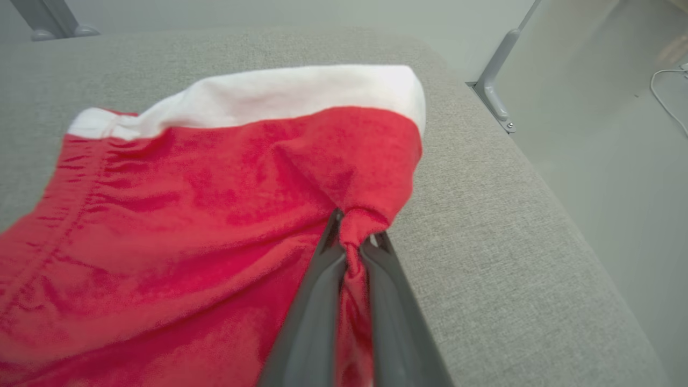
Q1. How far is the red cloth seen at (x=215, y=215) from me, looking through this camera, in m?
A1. 0.147 m

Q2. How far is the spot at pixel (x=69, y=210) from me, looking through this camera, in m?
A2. 0.140 m

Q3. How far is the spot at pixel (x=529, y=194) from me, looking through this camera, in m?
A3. 0.200 m

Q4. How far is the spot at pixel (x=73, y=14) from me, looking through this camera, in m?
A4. 0.420 m

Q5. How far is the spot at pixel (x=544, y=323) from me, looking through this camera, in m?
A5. 0.150 m

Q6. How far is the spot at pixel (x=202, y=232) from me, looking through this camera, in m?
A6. 0.139 m

